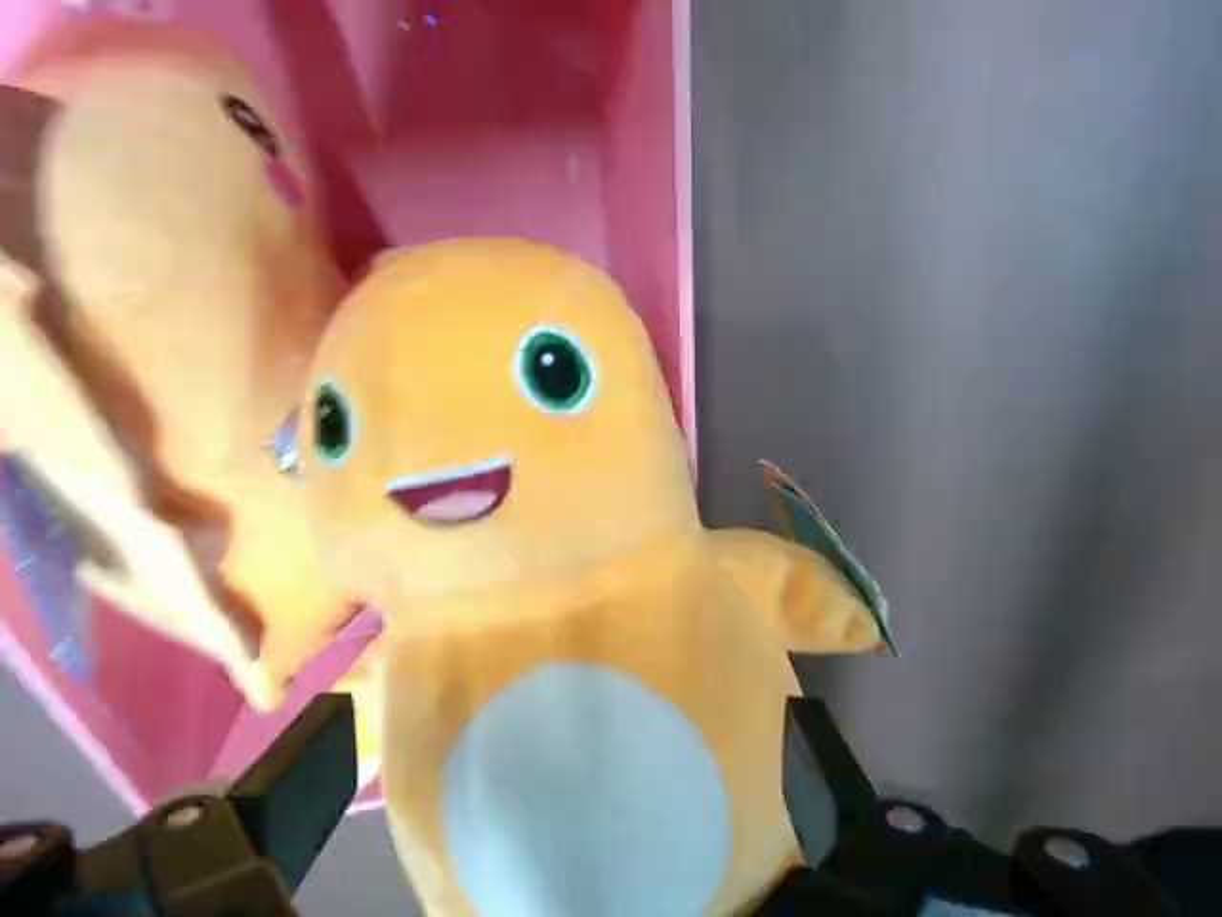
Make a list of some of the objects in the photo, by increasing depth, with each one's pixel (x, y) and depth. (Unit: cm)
1. orange plush toy: [170, 283]; 17.2 cm
2. orange plush toy: [587, 682]; 19.8 cm
3. pink box: [566, 123]; 28.0 cm

